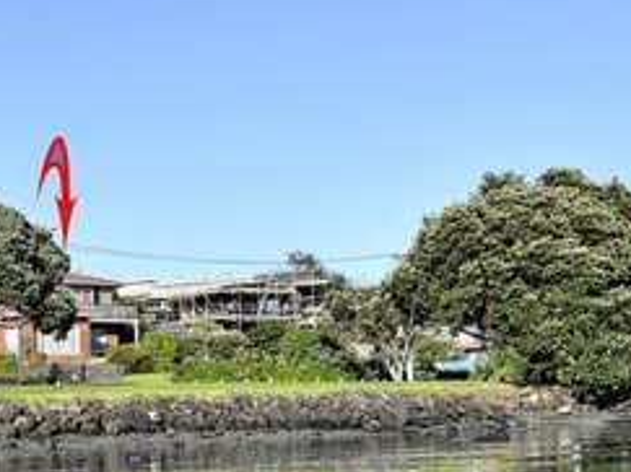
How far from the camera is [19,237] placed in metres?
71.2

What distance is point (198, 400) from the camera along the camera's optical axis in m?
70.3

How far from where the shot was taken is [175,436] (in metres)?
65.0

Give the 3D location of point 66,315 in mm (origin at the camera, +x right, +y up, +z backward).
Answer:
(-11448, -3615, -73528)

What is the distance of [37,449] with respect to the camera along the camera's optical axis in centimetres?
5716

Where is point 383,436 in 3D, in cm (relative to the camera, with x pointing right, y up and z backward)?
(278, -829, -6663)

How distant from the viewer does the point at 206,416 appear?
68628 mm

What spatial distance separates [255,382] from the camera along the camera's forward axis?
79109mm

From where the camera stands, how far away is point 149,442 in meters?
62.2

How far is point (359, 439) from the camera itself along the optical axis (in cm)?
6521

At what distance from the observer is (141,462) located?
51.8m

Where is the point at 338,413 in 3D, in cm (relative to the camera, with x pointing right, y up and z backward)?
(106, -803, -7290)
